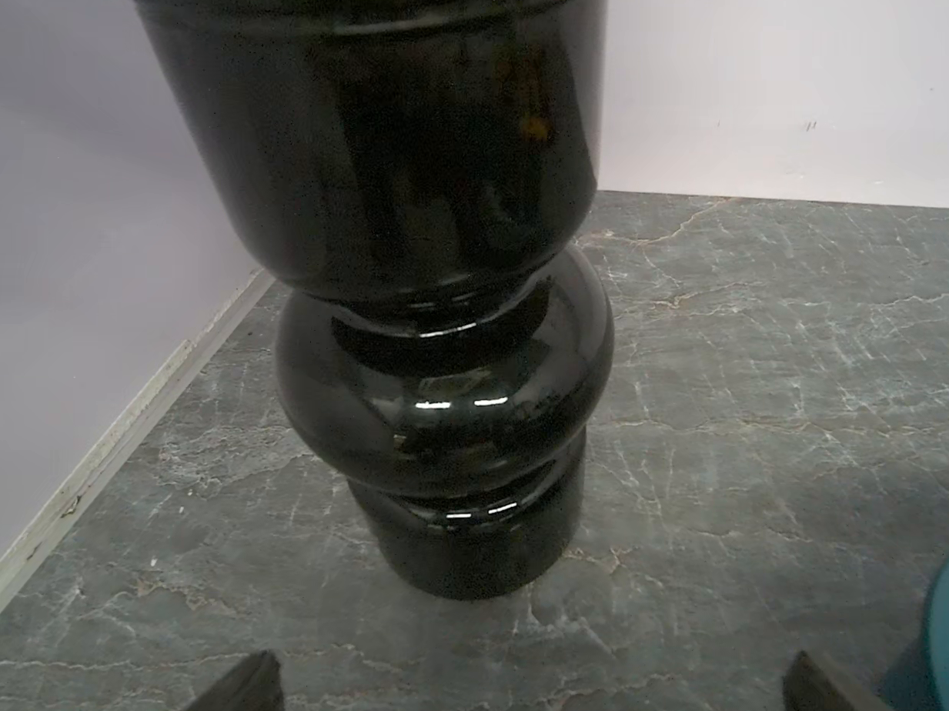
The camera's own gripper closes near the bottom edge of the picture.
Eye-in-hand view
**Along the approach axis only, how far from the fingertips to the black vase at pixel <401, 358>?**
6.4 centimetres

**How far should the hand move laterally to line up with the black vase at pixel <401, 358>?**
Left: 3.2 centimetres

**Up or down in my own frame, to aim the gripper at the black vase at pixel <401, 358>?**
Up

